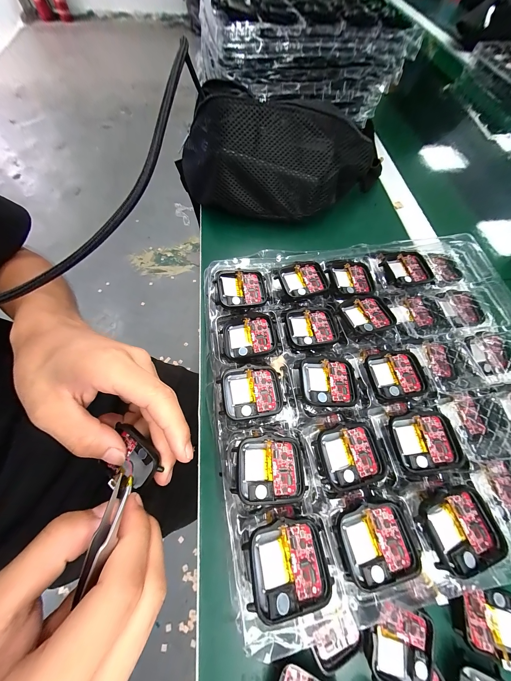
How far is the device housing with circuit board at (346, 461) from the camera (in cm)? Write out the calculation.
Edge pixels: (321, 469), (378, 453)
True span: about 4.2 cm
Span in pixels = sqrt((378 - 321)^2 + (469 - 453)^2) = 59 px
Focal length: about 220 px
Depth = focal length * true span / span in pixels = 220 * 4.2 / 59 = 15.7 cm
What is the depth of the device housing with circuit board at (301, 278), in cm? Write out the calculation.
Edge pixels: (282, 283), (324, 275)
True span: about 4.1 cm
Span in pixels = sqrt((324 - 282)^2 + (283 - 275)^2) = 43 px
Depth = focal length * true span / span in pixels = 220 * 4.1 / 43 = 21.0 cm
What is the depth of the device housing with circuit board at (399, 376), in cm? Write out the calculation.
Edge pixels: (368, 375), (424, 376)
True span: about 4.5 cm
Span in pixels = sqrt((424 - 368)^2 + (376 - 375)^2) = 56 px
Depth = focal length * true span / span in pixels = 220 * 4.5 / 56 = 17.7 cm
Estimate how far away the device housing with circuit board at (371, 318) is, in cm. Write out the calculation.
Edge pixels: (348, 324), (386, 306)
True span: about 3.8 cm
Span in pixels = sqrt((386 - 348)^2 + (324 - 306)^2) = 42 px
Depth = focal length * true span / span in pixels = 220 * 3.8 / 42 = 19.9 cm
